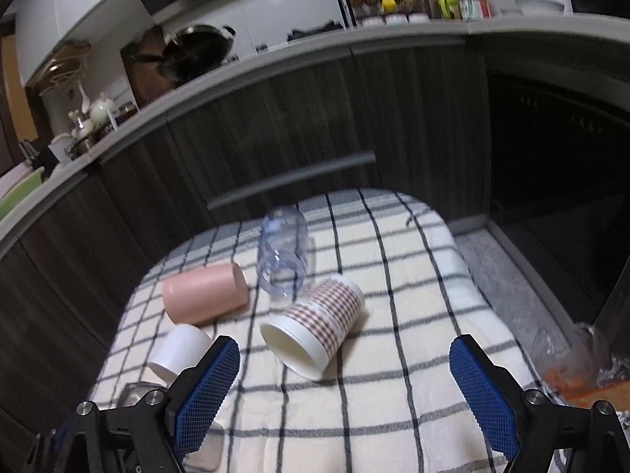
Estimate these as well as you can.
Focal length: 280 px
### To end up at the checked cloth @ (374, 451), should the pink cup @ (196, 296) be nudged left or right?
right

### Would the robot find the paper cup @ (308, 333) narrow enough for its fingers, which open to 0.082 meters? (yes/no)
yes

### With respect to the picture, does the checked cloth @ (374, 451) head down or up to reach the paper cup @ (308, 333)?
up

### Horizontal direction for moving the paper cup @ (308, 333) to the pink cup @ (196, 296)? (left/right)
left

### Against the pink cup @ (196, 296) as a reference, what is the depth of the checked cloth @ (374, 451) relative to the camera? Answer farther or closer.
closer

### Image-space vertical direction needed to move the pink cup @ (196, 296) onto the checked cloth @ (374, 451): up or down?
down

